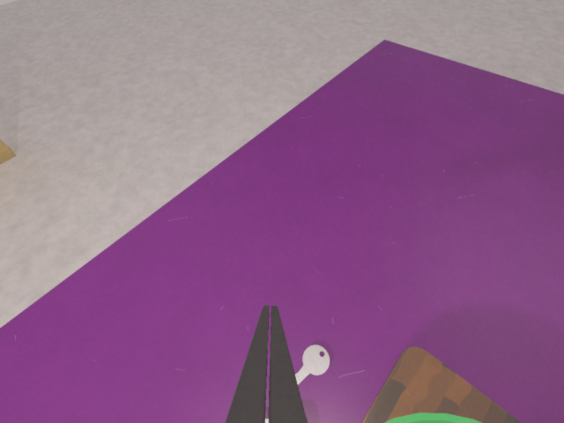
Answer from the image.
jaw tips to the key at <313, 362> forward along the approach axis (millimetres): 79
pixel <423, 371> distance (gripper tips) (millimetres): 165
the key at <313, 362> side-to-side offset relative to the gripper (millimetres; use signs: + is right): 29
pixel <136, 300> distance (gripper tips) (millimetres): 190
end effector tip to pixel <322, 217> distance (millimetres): 190
